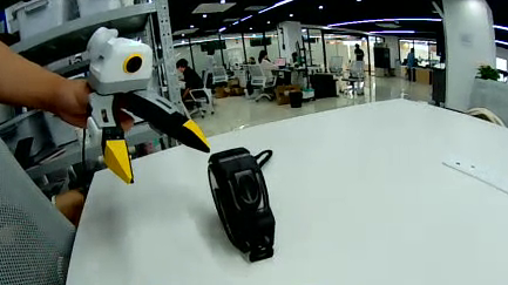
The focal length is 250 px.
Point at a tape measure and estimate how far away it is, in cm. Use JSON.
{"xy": [241, 198], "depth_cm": 21.5}
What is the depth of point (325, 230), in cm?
24.5
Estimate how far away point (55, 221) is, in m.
0.28
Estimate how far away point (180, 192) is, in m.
0.36
